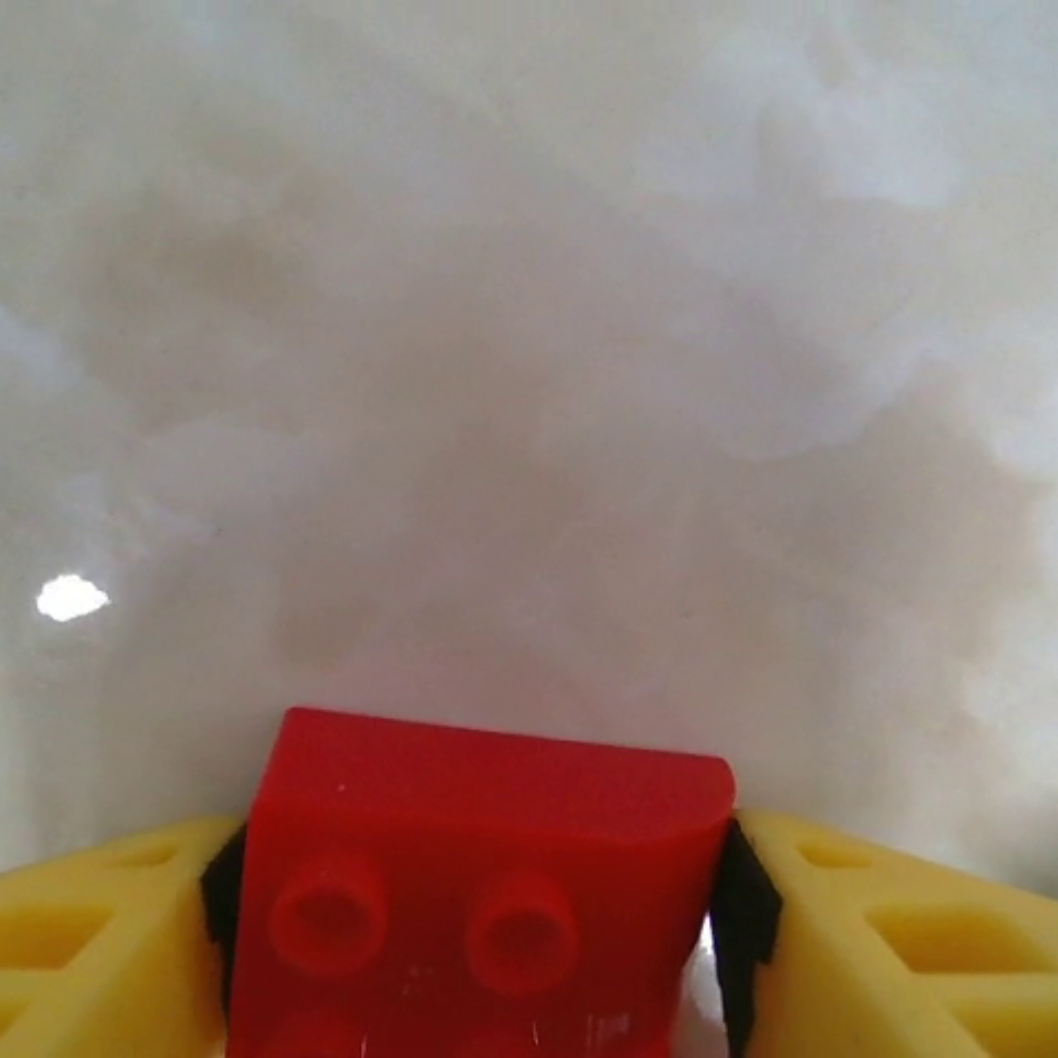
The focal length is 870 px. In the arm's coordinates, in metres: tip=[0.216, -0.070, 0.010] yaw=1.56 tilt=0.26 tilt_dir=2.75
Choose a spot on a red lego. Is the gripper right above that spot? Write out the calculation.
Red lego: pixel (481, 882)
Where the gripper would land: (486, 852)
Error right in the image ≈ -0.002 m
Error up in the image ≈ 0.008 m (as if seen from straight overhead; perspective puts the point's pixel below the landing spot)
Image right, in the arm's axes = (cos(yaw), sin(yaw)) = (cos(1.56), sin(1.56)) = (0.011, 1.000)
Image up, in the arm's axes = (-sin(yaw), cos(yaw)) = (-1.000, 0.011)
Move = error right × image right + error up × image up = -0.002 × (0.011, 1.000) + 0.008 × (-1.000, 0.011) = (-0.008, -0.002) m
New position = tip + move = (0.216, -0.070) + (-0.008, -0.002) = (0.208, -0.072) m
Distance to move = √((-0.008)² + (-0.002)²) = 0.008 m
Lined up (within 0.02 m)? 0.008 < 0.02, so yes
